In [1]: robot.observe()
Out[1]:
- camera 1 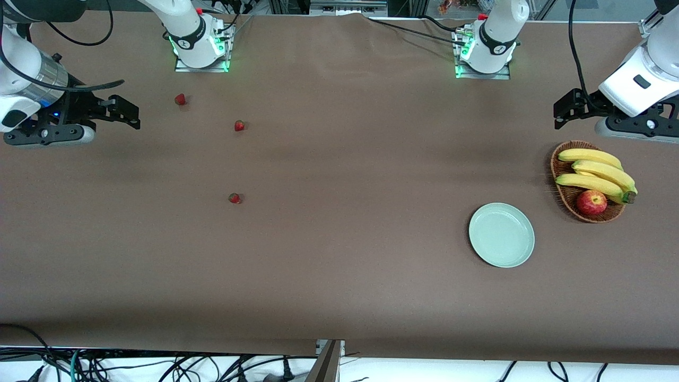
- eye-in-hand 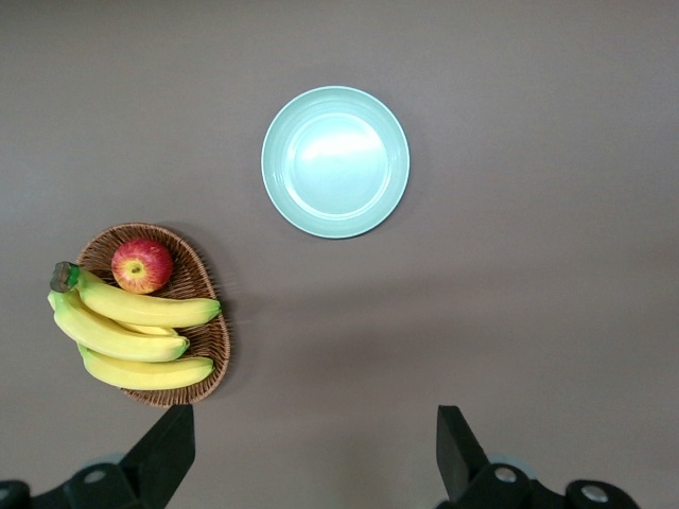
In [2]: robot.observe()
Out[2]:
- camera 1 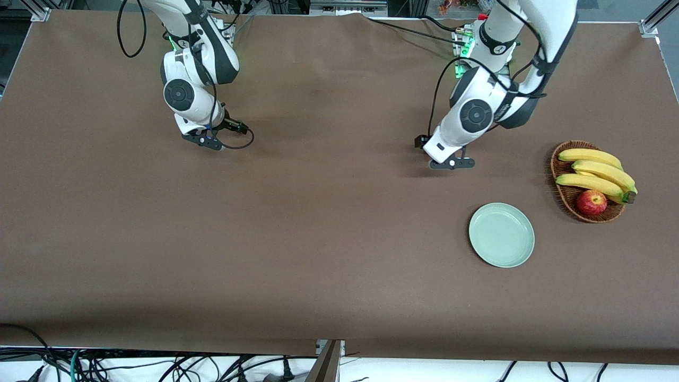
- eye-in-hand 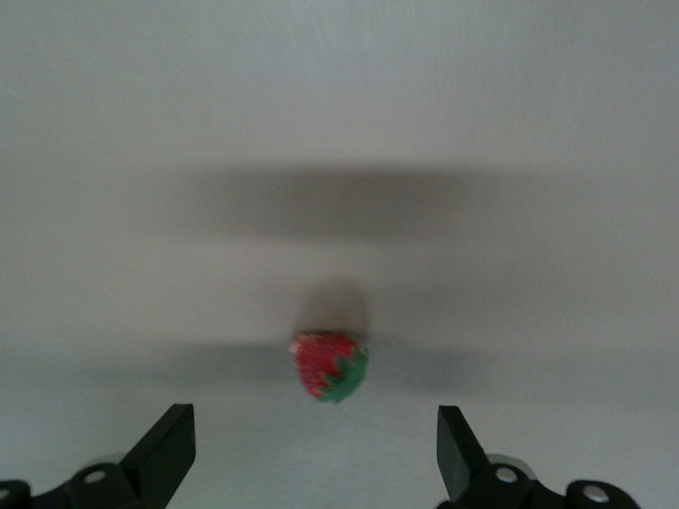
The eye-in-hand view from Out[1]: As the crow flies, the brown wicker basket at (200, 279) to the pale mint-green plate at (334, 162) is 248 mm.
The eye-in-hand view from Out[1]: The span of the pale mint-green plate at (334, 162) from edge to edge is 197 mm.
